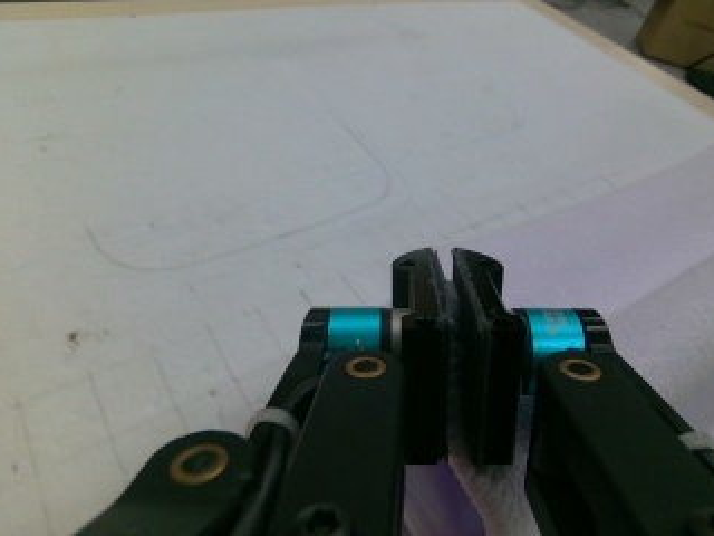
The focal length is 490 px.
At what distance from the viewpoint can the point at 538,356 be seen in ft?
0.26

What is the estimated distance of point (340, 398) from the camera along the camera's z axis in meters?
0.07

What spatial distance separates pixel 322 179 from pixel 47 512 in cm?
17.3

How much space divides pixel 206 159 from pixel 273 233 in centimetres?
6.1

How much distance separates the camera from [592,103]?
37.2cm

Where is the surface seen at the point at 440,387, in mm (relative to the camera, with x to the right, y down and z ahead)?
(15, 21, 83)

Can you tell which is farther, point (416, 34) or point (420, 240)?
point (416, 34)

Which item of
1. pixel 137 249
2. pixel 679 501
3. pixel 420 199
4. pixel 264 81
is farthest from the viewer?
pixel 264 81

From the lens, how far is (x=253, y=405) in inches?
6.53

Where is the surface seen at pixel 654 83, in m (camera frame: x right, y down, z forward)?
(0.277, -0.171, 0.426)

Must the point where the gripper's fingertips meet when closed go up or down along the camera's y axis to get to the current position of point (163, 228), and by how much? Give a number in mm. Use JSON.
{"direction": "up", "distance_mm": 24}

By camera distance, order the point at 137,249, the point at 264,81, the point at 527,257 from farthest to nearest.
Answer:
the point at 264,81
the point at 527,257
the point at 137,249

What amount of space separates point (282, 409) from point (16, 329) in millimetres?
146

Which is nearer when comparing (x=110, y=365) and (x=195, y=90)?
(x=110, y=365)

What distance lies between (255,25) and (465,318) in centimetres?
34.2

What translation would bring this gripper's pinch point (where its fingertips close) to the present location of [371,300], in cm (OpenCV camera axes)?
(-1.2, 0.6, 9.1)

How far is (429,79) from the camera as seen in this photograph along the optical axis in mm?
350

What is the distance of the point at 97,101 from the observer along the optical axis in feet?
0.88

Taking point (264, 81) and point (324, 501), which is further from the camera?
point (264, 81)

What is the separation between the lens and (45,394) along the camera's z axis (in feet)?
0.52

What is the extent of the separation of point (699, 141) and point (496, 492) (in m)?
0.39

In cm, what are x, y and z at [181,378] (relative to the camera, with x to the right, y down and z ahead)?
(-5.9, 3.7, 16.8)

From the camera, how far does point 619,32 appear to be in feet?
8.22

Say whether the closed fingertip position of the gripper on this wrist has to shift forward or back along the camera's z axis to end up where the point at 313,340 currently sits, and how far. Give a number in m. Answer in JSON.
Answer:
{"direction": "back", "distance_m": 0.027}

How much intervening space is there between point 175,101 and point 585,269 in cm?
23.6

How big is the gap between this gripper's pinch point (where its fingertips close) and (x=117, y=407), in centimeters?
11.1

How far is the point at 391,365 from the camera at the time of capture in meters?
0.07
